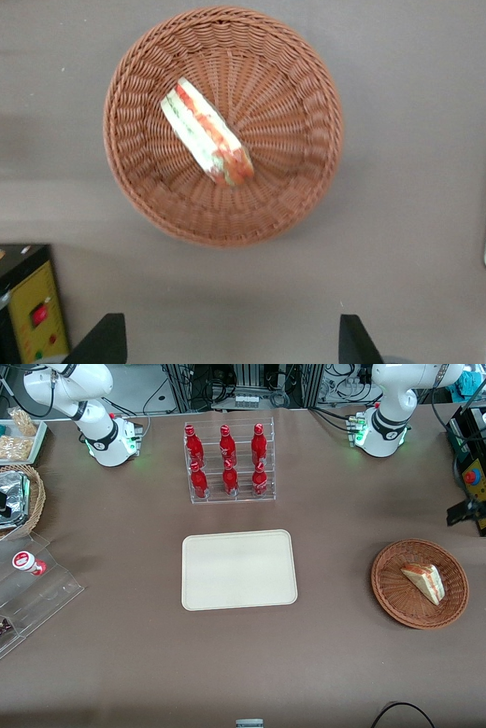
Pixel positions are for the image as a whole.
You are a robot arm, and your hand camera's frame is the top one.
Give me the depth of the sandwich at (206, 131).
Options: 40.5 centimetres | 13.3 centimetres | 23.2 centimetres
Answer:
40.5 centimetres
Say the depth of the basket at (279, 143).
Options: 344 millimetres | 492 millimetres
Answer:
492 millimetres
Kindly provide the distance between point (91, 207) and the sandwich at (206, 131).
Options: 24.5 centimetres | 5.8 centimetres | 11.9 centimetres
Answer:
24.5 centimetres
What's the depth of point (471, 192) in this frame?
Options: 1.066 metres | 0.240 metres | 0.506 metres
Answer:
0.506 metres
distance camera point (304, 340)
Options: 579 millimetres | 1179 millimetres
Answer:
579 millimetres
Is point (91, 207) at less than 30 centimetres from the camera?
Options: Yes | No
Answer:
No
